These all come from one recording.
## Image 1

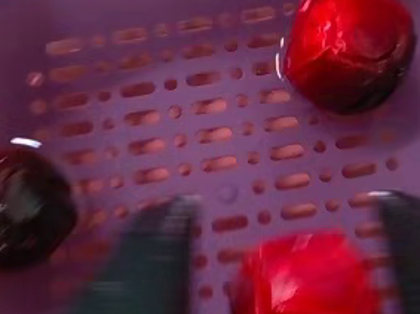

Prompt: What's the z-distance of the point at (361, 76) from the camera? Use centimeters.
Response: 13.8

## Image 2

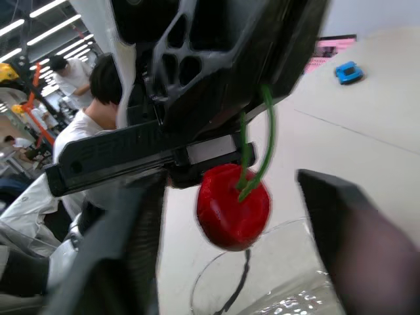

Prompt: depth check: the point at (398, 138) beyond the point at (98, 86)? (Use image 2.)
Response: No.

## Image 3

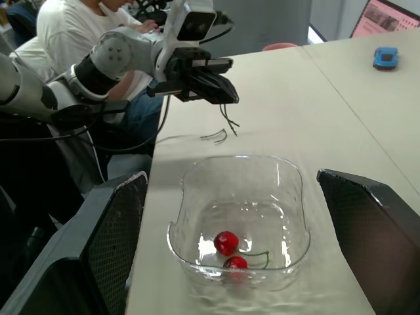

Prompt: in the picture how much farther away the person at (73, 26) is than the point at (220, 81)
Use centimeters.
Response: 53.8

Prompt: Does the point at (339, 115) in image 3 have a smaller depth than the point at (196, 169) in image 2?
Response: No.

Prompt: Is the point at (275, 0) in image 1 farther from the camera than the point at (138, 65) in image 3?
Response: No.

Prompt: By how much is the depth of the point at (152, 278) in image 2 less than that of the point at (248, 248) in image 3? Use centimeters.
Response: 25.6

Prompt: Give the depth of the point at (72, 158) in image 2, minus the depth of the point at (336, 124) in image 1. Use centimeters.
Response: -6.4

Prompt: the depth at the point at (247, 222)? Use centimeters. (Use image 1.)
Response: 15.0

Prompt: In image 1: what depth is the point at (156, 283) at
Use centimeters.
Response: 7.3

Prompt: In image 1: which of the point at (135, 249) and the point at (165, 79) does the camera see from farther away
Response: point at (165, 79)

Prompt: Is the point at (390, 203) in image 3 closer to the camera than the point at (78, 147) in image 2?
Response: Yes.

